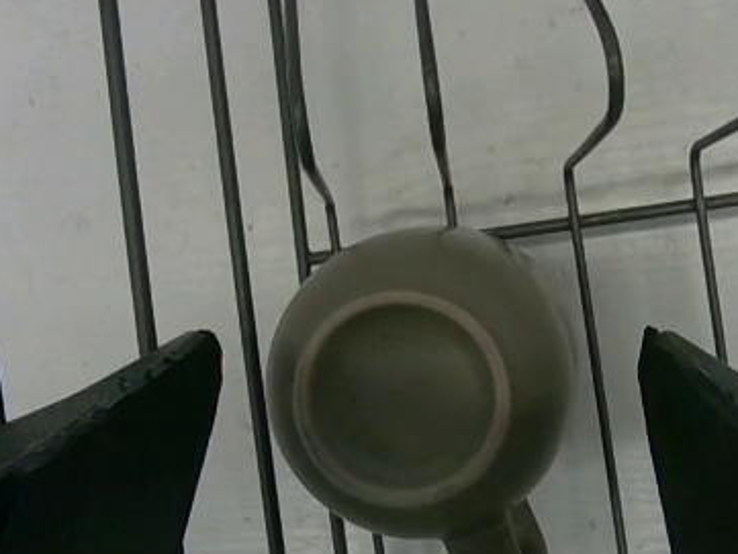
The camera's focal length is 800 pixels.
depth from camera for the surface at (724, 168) roughly 202 millimeters
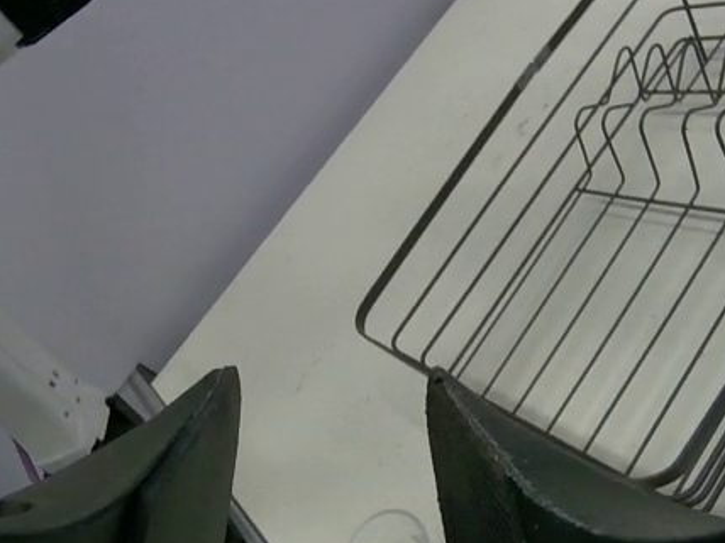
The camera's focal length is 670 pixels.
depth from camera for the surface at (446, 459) roughly 119 millimeters
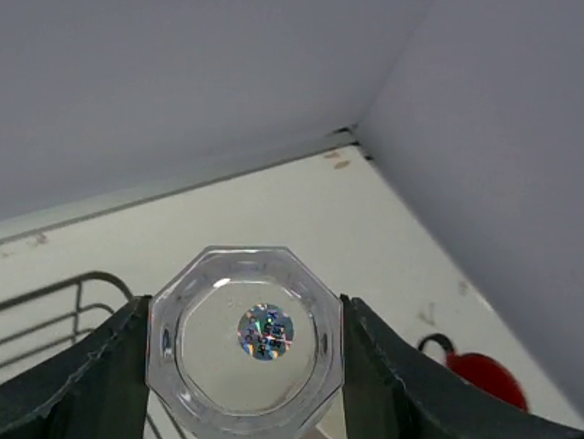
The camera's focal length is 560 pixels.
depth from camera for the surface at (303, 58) roughly 651 millimeters
